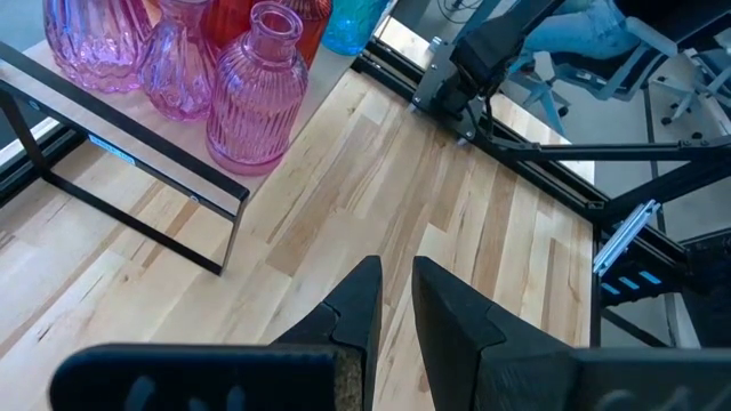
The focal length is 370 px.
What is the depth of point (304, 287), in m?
0.433
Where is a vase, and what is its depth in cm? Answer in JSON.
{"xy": [259, 87], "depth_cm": 23.2}
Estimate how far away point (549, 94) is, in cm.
252.6
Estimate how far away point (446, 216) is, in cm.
56.8
